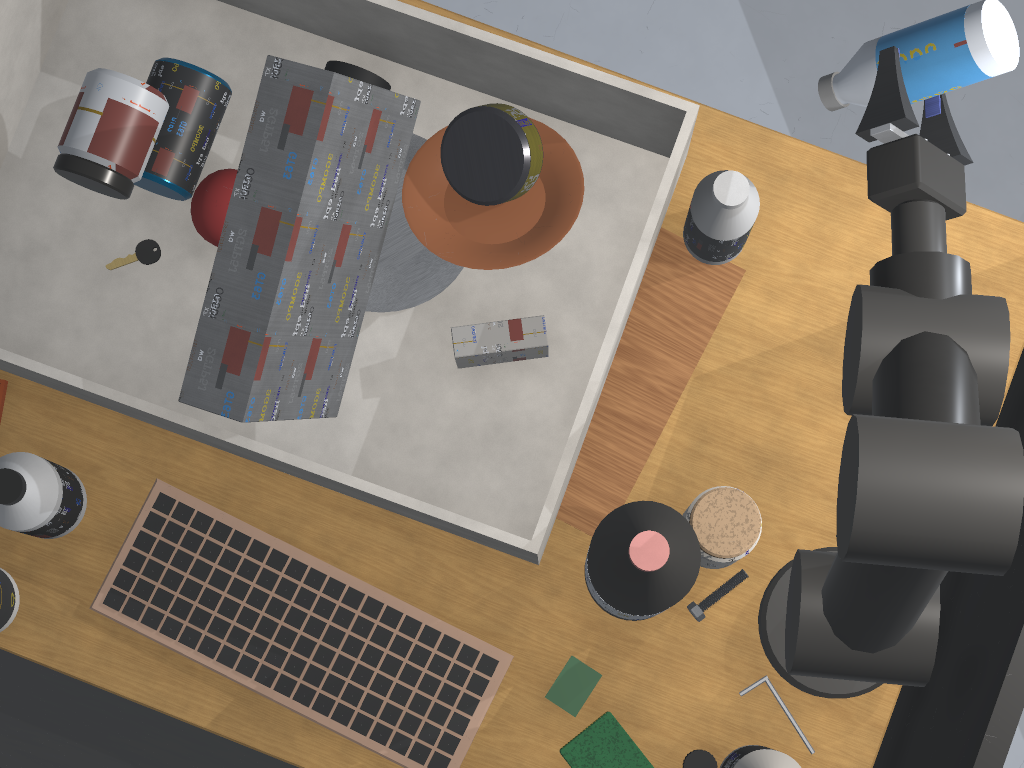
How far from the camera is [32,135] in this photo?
6.343 feet

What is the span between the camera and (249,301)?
165.4 cm

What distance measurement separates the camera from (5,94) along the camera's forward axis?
187.5cm

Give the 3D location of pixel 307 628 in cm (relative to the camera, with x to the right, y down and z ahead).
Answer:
(-18.1, 21.7, 185.2)

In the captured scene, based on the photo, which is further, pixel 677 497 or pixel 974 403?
pixel 677 497

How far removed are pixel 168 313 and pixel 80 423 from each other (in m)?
0.128

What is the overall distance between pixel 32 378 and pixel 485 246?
423 mm

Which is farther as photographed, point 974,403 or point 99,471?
point 99,471

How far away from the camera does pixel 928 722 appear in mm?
1759

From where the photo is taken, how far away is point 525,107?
1.927 meters

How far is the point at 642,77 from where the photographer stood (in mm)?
2717

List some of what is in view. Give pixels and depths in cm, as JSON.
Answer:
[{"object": "keyboard", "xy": [301, 632], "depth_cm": 185.4}, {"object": "can", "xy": [184, 126], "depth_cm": 183.8}]

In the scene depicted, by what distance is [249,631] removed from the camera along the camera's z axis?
1.855 m

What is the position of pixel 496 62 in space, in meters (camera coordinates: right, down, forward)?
(-0.013, -0.279, 1.815)

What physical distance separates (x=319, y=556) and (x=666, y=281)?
401 mm

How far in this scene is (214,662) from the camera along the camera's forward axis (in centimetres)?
185.2

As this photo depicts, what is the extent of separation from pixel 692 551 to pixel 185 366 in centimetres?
53.8

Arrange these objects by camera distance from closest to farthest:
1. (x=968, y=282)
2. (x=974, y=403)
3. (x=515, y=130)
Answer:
1. (x=974, y=403)
2. (x=968, y=282)
3. (x=515, y=130)
